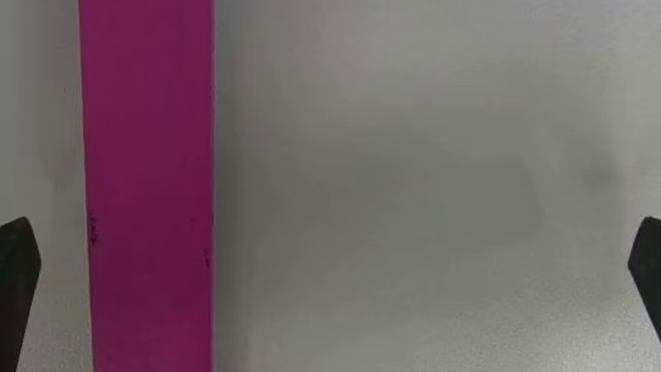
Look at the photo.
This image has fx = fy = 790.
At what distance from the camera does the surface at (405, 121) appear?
About 13.7 centimetres from the camera.
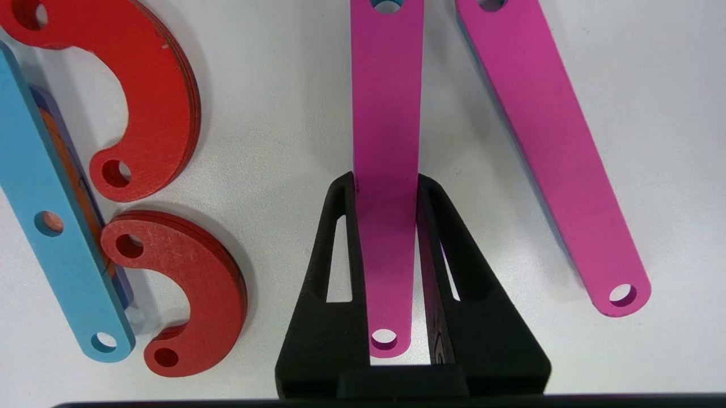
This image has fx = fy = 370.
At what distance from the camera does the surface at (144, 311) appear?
About 14.9 centimetres from the camera.
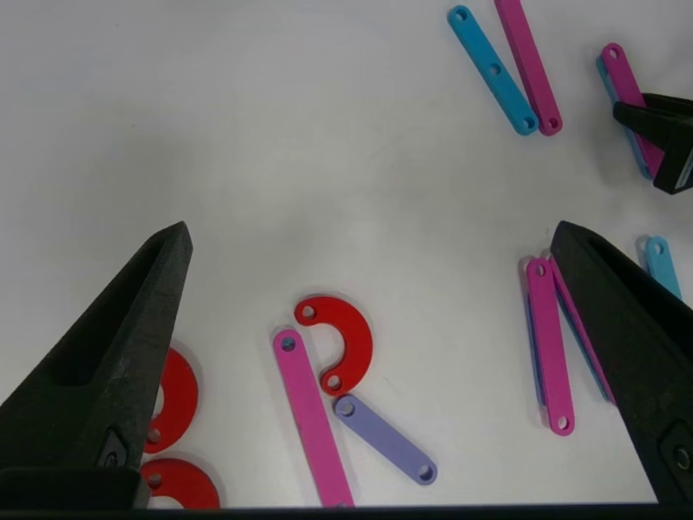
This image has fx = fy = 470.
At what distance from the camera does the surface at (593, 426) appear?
About 35.7 centimetres from the camera.
